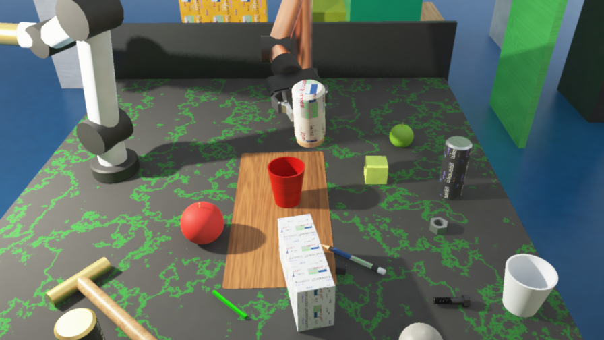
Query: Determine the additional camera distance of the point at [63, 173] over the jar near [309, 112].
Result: About 19.2 cm.
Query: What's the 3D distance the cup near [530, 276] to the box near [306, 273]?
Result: About 38.5 cm.
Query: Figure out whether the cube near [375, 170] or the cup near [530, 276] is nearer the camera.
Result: The cup.
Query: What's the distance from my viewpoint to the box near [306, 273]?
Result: About 76.3 cm.
